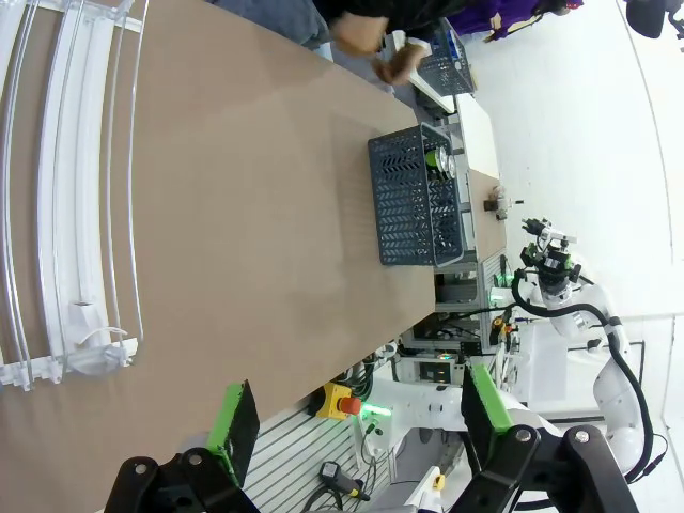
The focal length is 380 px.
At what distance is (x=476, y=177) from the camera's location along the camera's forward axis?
106.45 inches

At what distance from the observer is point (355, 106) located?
2.544ft

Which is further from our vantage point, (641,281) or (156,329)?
(641,281)

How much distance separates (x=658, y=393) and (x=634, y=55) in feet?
12.443

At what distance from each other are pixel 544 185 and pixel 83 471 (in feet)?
14.622

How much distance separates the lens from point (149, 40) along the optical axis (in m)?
0.356

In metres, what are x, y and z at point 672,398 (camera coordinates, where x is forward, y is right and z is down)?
(3.071, 3.598, 1.359)

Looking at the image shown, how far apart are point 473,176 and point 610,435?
2.244 metres

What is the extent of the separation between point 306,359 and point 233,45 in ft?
1.615

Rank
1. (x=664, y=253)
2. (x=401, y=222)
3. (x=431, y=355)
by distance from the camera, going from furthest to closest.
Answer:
(x=664, y=253) > (x=431, y=355) > (x=401, y=222)

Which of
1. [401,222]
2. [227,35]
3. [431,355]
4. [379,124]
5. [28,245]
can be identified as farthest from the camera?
[431,355]

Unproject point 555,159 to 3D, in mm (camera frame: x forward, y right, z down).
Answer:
(3723, 2263, -1282)

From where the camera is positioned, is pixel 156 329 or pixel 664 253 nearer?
pixel 156 329

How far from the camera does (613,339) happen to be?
0.805 metres

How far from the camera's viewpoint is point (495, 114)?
4025 millimetres

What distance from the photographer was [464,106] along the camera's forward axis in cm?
294.4

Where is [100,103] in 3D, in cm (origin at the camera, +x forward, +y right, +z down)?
(31.1, -25.5, -17.7)

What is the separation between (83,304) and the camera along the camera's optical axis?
0.297 meters

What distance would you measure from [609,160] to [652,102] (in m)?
0.910

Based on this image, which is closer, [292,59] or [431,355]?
[292,59]

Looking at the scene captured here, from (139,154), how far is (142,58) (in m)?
0.121

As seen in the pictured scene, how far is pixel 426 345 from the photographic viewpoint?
111.79 inches

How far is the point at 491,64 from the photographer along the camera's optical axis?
3929 millimetres
